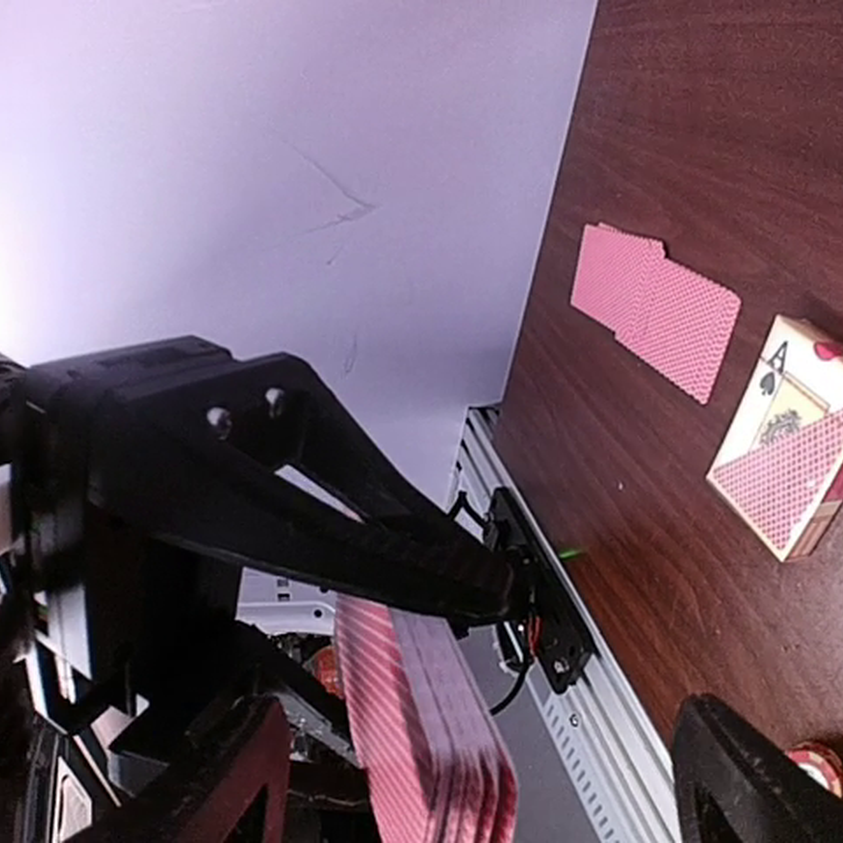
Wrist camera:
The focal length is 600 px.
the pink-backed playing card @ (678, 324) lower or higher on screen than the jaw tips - higher
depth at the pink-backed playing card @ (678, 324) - 0.333 m
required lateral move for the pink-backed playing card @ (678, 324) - right
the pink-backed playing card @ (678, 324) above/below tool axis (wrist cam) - up by 0.004 m
